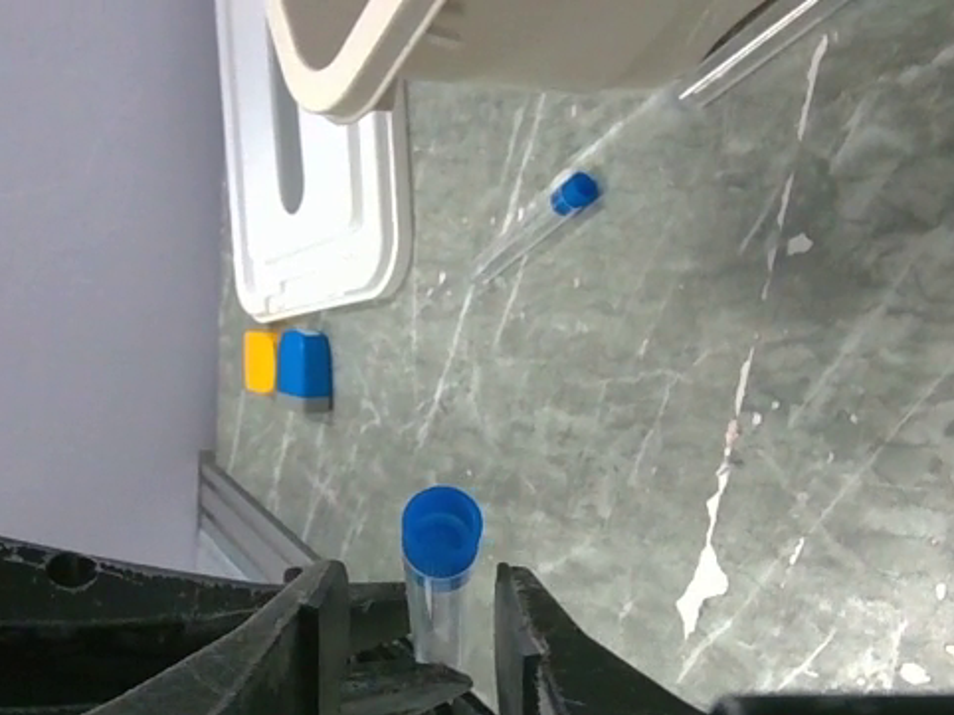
1. If the photo were rotated 180 degrees, would the blue block at 301,347 be to the right or left of the blue-capped test tube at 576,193?
1) left 2) right
2
2. To have a horizontal scan of the image reach the blue-capped test tube only after the blue block at 301,347, should it begin at the left or right edge?
1) right 2) left
2
3. After exchanging the positions of the blue block at 301,347 and the blue-capped test tube, would the camera see the blue-capped test tube as the nearer of the two?
1) no 2) yes
1
4. By the rule that equal-sized things look smaller with distance, which of two equal-sized objects at these positions would seem largest, the blue cap at 442,523 or the blue-capped test tube?
1) the blue cap 2) the blue-capped test tube
1
5. A curtain is lowered over the photo from its top edge. Which of the blue-capped test tube or the blue cap at 442,523 gets covered first?
1) the blue cap 2) the blue-capped test tube
2
6. If a photographer sorted just the blue cap at 442,523 and the blue block at 301,347 into near and far layers, would the blue cap at 442,523 go in the foreground or the background?
1) the foreground 2) the background
1
